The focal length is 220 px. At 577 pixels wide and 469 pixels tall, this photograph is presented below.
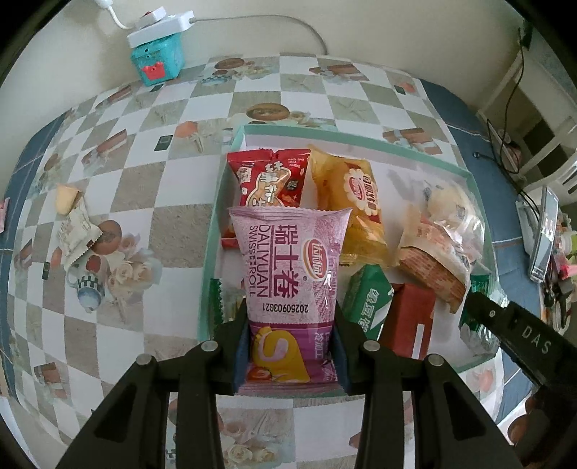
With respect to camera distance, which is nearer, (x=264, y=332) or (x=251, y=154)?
(x=264, y=332)

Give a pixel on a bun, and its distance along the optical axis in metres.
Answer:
(452, 204), 0.157 metres

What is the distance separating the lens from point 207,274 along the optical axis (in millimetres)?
154

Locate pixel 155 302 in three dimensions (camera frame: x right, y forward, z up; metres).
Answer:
(-0.116, 0.166, -0.048)

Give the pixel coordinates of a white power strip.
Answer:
[161,29]

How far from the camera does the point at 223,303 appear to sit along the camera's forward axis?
0.509 feet

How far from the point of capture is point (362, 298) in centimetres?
13.6

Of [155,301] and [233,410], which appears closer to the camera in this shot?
[233,410]

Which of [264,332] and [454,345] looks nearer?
[264,332]

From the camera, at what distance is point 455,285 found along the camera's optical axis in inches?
6.12

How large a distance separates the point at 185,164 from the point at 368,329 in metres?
0.228

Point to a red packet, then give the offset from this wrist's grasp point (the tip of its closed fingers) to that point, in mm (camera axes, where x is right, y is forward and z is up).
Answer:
[271,180], offset (-12, 25, 84)

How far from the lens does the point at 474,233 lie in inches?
6.30

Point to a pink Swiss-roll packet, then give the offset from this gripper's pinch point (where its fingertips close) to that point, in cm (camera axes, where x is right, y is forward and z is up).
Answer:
(290, 285), offset (0.2, -3.9, 1.9)

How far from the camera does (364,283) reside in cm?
14.0

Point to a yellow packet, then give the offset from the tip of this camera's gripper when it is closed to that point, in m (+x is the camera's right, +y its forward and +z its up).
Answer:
(355, 202), offset (0.048, 0.019, 0.067)

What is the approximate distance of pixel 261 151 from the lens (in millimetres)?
172

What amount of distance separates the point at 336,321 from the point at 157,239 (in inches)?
6.82

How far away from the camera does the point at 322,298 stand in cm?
9.1

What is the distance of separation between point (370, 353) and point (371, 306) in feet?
0.225

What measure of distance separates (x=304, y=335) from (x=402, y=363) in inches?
1.67

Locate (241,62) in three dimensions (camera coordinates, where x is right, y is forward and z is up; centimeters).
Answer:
(-7.9, 27.5, 31.8)
